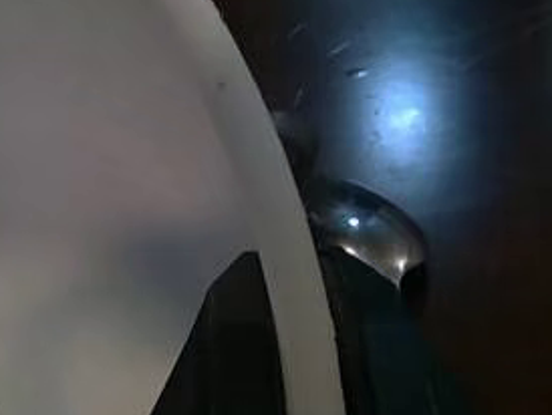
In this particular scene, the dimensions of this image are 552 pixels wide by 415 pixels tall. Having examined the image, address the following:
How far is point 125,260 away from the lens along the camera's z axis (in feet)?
0.41

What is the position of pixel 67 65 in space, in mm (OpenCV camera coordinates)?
(-30, -20, 114)

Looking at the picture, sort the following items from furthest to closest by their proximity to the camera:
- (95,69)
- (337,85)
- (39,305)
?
(337,85) → (39,305) → (95,69)

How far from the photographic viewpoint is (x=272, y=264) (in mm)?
71

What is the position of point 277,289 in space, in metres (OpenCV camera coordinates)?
(0.000, 0.007, 0.071)

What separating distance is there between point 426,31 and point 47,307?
0.27 m

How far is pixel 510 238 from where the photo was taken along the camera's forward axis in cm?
24.8

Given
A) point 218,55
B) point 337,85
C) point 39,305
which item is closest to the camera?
point 218,55

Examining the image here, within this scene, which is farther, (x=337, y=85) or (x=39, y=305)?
(x=337, y=85)

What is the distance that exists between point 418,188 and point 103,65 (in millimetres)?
178

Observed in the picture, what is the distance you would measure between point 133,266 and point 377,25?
0.905 feet

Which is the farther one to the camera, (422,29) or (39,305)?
(422,29)

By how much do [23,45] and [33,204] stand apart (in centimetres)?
2.8

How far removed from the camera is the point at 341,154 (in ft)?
0.97

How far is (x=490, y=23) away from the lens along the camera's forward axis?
363mm

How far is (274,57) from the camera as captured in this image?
365 mm

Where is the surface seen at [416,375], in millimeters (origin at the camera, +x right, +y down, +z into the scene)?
(12, 15, 74)

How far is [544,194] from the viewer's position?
0.26 m

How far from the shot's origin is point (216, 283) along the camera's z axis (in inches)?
3.27

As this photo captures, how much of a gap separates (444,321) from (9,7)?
0.15 meters

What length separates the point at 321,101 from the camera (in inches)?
12.95

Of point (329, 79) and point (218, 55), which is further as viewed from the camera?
point (329, 79)

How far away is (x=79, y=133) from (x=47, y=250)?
0.95 inches
